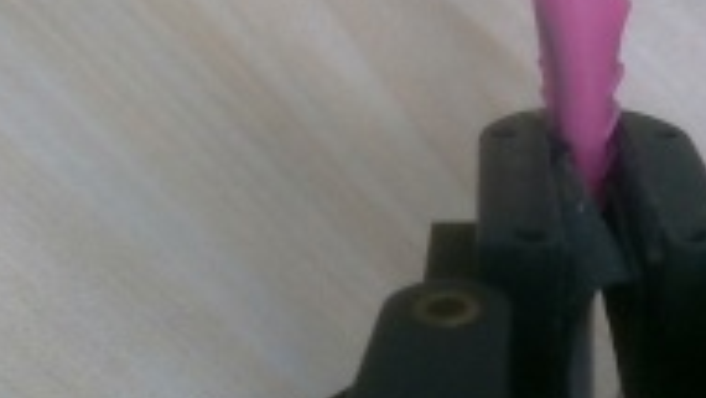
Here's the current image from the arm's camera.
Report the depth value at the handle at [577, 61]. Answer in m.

0.088

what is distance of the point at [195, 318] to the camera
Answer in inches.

6.4

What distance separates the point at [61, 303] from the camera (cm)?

16.5

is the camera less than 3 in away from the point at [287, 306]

No

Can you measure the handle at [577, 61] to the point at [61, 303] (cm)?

11.5

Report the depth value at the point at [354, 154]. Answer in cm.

15.4

